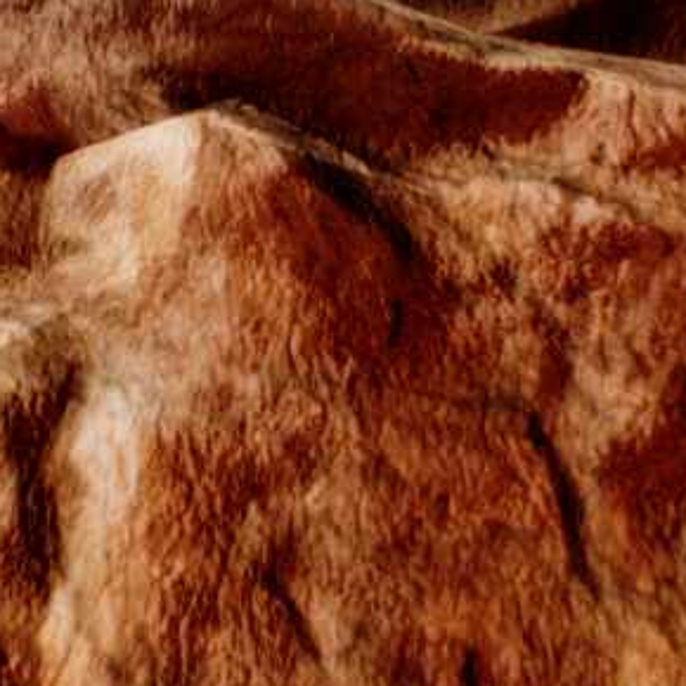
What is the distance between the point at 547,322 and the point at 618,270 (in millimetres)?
406

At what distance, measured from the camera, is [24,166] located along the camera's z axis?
4.18 m

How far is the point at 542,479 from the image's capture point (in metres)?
3.71

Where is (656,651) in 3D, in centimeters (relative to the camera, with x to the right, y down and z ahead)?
(132, 128, 371)

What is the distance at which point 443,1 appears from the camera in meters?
4.31

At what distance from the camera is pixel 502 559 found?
3627mm

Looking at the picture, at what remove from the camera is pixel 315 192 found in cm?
364

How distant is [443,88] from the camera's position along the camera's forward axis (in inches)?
152

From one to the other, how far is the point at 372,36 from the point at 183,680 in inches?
125

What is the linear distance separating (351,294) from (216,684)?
1733 mm

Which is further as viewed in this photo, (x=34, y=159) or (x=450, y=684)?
(x=34, y=159)

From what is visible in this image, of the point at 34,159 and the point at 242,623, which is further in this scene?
the point at 34,159

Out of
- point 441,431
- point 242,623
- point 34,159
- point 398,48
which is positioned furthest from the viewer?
point 34,159

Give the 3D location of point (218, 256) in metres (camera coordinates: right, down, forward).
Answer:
(-0.60, -0.43, 3.53)

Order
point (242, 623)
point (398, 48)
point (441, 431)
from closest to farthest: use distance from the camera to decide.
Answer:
point (242, 623), point (441, 431), point (398, 48)

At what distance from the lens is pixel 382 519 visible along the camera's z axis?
138 inches

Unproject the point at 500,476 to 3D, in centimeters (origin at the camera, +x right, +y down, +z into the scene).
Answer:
(68, 56, 367)

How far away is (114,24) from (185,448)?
2387 millimetres

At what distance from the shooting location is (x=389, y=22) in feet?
12.8

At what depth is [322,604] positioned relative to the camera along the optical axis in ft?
11.3

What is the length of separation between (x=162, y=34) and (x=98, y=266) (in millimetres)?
1369

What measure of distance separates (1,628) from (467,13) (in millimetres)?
3939
